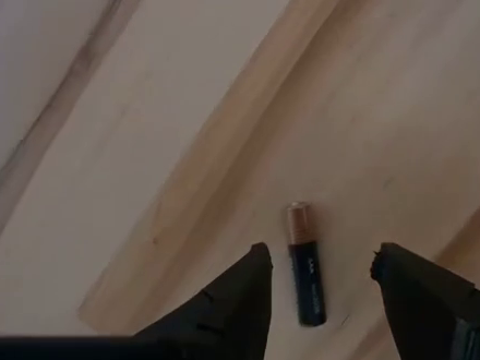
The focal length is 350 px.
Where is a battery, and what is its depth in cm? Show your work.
Position in the image: (300, 218)
Edges: (297, 202), (313, 325)
Size in pixels = sqrt((313 - 297)^2 + (325 - 202)^2) = 124 px
Physical size: about 4.5 cm
Depth = focal length * physical size / size in pixels = 350 * 4.5 / 124 = 12.7 cm
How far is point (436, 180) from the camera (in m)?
0.119
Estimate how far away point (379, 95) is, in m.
0.117
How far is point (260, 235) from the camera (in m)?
0.128
